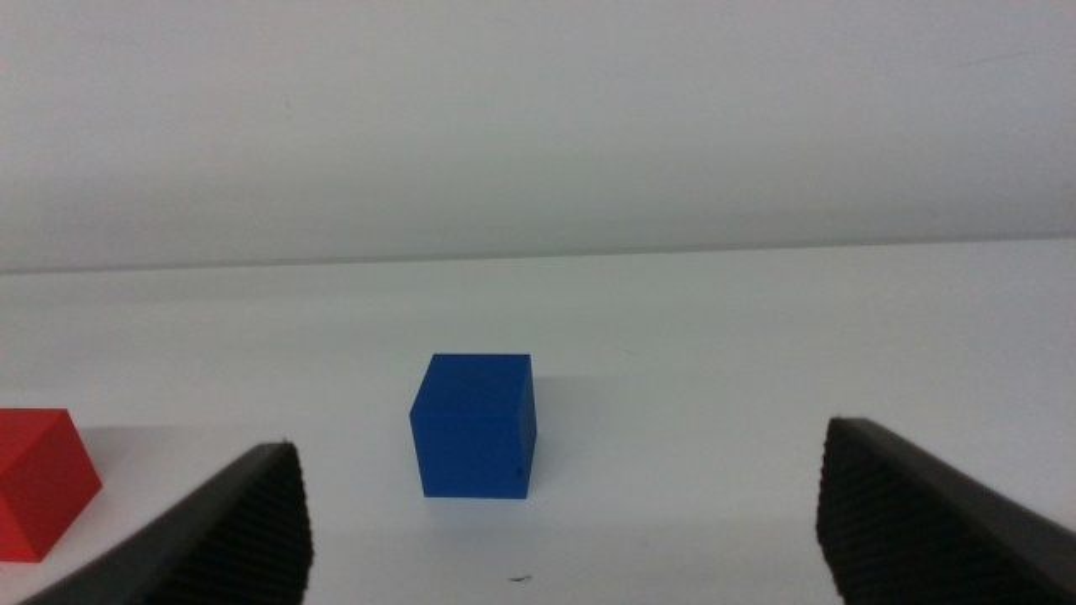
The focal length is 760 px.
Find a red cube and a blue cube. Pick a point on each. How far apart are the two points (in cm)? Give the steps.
Red cube: at (51, 484), depth ~ 35.5 cm
Blue cube: at (473, 410), depth ~ 34.3 cm
Difference in the image plane ~ 20.0 cm
Depth difference = 35.5 - 34.3 = 1.2 cm
Distance = sqrt(difference in the image plane**2 + depth difference**2) = sqrt(20.0**2 + 1.2**2) = 20.0 cm
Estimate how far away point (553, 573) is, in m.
0.33
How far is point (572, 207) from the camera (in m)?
0.65
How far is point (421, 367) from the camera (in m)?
0.47
